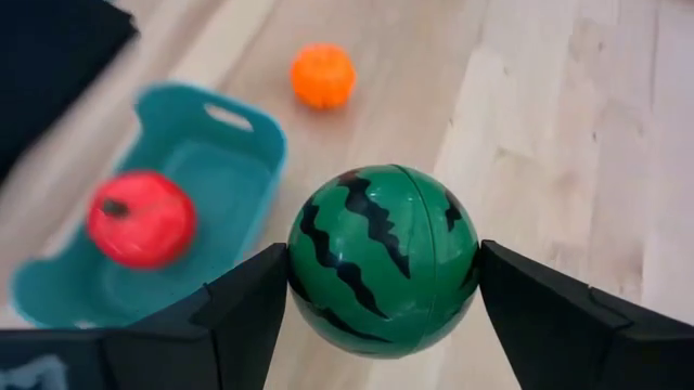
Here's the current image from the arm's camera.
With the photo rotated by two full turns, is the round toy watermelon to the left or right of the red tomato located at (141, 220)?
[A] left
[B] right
B
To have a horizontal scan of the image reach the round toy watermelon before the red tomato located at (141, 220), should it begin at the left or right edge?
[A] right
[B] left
A
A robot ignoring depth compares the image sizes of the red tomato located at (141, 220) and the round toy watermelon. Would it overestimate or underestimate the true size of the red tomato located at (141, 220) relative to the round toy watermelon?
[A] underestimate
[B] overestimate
A
